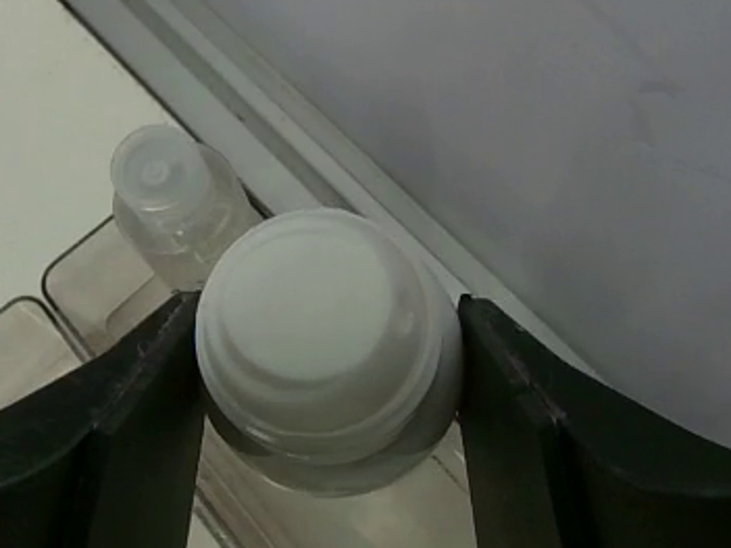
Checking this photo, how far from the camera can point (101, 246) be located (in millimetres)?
298

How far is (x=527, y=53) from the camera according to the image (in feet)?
0.79

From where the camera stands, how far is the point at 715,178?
216 millimetres

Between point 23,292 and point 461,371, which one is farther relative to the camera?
point 23,292

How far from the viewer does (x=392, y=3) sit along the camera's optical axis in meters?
0.28

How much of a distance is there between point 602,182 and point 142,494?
0.20 m

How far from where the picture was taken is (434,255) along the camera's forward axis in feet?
1.18

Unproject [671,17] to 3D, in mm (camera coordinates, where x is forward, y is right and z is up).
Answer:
(186, 70, 59)

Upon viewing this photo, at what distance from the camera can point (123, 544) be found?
0.09m

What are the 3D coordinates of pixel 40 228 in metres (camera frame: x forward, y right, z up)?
(0.362, -0.146, 0.021)

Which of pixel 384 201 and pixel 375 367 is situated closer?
pixel 375 367

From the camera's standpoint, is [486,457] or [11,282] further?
[11,282]

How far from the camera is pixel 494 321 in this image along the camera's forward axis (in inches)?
5.02

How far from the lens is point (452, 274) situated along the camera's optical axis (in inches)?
14.86

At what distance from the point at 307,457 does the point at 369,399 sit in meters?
0.01

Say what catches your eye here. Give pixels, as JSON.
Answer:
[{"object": "clear white-capped bottle", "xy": [328, 330]}]

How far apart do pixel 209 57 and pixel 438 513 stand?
0.25m

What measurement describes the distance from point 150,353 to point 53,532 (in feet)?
0.14
